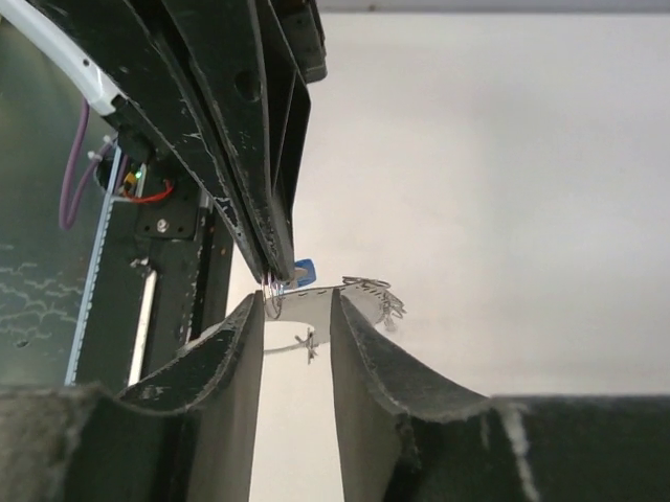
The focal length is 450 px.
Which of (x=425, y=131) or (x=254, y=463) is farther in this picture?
(x=425, y=131)

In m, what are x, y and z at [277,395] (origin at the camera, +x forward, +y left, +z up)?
(0.461, 0.060, -0.149)

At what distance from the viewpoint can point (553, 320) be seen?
491 mm

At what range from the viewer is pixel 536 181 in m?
0.545

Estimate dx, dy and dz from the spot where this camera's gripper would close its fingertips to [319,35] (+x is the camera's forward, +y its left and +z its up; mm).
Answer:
(9, -7, 93)

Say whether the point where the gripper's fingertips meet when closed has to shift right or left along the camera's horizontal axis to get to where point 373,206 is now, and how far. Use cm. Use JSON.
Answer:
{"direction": "right", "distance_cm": 5.6}

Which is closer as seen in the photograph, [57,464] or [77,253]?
[57,464]

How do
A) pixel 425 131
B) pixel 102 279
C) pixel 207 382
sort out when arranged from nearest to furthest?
pixel 207 382, pixel 102 279, pixel 425 131

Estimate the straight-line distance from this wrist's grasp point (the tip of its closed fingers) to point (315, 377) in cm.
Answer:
33.9

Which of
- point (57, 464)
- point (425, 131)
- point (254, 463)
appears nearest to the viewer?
point (57, 464)

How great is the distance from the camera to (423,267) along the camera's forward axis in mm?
509

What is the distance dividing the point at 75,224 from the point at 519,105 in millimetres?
564

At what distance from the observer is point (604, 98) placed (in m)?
0.585

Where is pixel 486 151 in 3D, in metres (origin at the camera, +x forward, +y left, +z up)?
(0.558, -0.181, 0.121)

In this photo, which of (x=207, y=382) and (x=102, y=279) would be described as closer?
(x=207, y=382)

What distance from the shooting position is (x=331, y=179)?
0.543 metres

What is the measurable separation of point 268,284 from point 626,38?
670mm

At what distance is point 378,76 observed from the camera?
594 millimetres

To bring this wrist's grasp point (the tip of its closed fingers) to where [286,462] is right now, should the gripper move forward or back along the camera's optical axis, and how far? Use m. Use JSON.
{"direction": "forward", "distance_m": 0.292}

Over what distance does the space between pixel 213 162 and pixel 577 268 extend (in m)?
0.479

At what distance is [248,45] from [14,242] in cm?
52.9

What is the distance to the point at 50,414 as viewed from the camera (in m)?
0.030

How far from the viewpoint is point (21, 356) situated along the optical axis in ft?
1.512

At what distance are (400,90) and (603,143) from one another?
0.825 ft

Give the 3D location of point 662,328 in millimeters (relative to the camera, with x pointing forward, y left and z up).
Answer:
(491, -338, -81)

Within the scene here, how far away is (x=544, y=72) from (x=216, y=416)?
657mm

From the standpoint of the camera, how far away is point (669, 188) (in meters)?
0.544
